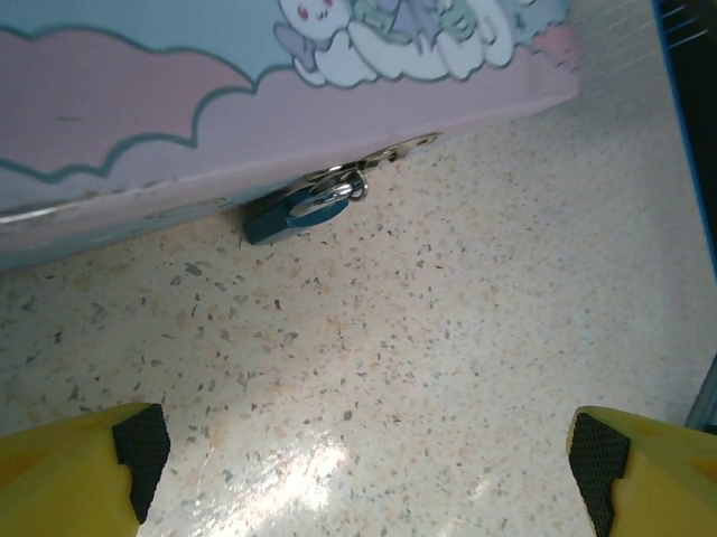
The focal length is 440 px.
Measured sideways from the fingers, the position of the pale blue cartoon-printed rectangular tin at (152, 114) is 1 inch to the left.
